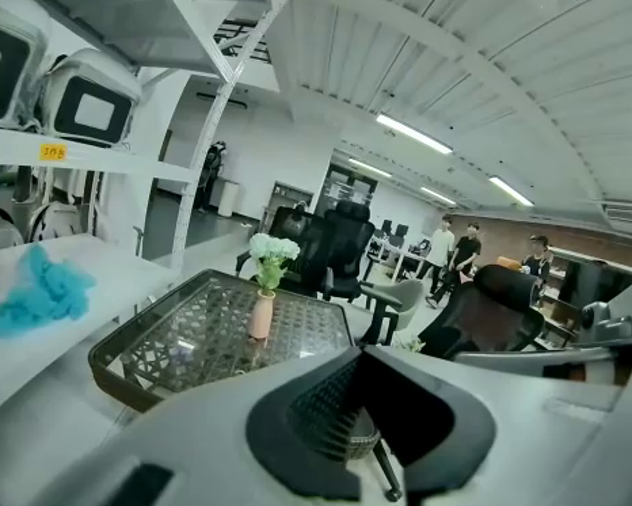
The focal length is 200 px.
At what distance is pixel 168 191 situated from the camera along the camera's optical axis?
12.531ft

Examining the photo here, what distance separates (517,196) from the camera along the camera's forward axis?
2.480 m

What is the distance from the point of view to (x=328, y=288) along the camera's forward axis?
114.0cm

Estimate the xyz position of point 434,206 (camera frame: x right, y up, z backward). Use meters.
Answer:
(2.929, 1.168, -4.476)

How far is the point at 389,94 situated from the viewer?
2.259 m

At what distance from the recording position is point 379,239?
4.074m

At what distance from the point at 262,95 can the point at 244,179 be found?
1.726m

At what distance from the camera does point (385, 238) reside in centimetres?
417.7

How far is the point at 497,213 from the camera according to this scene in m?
3.743

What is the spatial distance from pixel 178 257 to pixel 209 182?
3.495 meters

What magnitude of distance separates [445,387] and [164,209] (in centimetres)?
391.6

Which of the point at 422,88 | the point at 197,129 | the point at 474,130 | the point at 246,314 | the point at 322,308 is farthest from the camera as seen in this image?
the point at 197,129

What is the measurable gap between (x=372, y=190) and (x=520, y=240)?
12.321 feet

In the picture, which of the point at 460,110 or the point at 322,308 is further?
the point at 460,110

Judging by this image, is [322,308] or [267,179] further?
[267,179]

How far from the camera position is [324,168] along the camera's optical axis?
433.1 cm

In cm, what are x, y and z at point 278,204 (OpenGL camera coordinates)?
(-80.3, 102.8, -430.9)

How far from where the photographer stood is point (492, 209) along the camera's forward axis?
3.886m

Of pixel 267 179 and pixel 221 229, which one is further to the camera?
pixel 267 179

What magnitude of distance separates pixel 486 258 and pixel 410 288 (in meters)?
4.495

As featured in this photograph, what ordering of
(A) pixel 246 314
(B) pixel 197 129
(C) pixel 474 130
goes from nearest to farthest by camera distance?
(A) pixel 246 314 → (C) pixel 474 130 → (B) pixel 197 129

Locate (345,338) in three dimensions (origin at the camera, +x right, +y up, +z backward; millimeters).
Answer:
(94, -296, -671)

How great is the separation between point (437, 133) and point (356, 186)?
2122 mm
